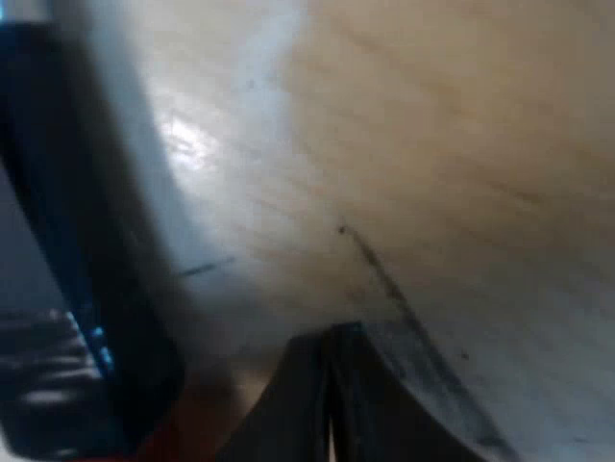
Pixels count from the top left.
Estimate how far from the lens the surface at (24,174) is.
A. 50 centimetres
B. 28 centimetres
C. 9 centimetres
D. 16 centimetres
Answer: C
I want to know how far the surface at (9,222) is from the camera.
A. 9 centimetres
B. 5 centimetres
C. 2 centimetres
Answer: A
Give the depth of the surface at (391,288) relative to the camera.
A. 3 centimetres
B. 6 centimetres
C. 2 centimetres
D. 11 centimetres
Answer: D
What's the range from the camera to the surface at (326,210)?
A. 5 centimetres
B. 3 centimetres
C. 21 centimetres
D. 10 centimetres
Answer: D
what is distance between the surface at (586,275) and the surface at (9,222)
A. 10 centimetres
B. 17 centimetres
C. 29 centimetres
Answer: A
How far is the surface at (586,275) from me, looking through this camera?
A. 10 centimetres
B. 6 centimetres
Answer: A
